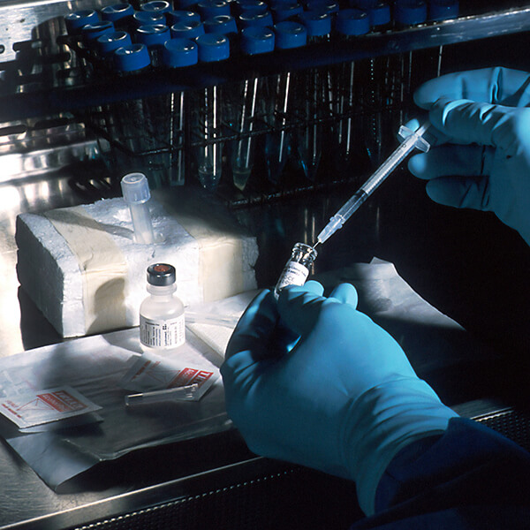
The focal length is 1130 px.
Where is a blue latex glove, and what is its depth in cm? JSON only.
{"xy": [325, 386], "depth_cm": 61.6}
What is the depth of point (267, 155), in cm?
88.9
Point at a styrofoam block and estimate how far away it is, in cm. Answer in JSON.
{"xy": [115, 221], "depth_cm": 79.6}
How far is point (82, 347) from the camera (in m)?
0.736
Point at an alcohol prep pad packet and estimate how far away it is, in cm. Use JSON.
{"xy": [169, 374], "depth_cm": 71.0}
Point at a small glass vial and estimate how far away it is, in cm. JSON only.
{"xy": [162, 312], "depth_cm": 73.5}
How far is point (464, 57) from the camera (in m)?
0.928
